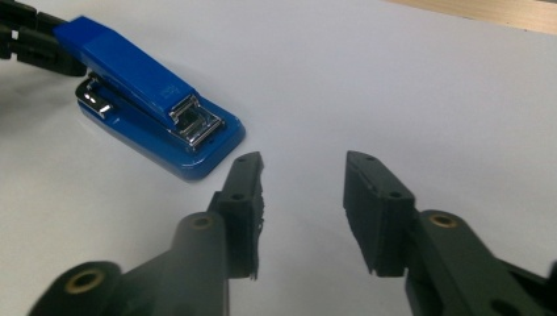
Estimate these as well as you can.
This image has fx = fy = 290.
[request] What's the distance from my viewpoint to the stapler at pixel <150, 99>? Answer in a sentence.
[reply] The stapler at pixel <150, 99> sits 15.4 centimetres from the camera.
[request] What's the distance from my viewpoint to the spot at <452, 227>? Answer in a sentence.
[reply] The spot at <452, 227> sits 6.6 centimetres from the camera.
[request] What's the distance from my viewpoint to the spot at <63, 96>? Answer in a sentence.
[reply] The spot at <63, 96> sits 22.9 centimetres from the camera.
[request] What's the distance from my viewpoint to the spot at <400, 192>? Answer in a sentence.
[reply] The spot at <400, 192> sits 7.4 centimetres from the camera.
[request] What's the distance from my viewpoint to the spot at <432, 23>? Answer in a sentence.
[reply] The spot at <432, 23> sits 23.5 centimetres from the camera.
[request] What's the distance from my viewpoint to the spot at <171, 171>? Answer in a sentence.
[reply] The spot at <171, 171> sits 16.6 centimetres from the camera.
